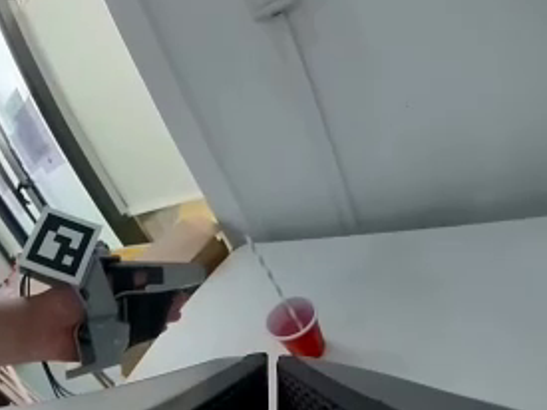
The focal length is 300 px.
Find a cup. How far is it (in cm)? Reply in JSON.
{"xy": [295, 323], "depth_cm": 40.1}
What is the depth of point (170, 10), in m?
0.56
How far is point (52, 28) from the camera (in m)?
1.03
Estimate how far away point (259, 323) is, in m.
0.50
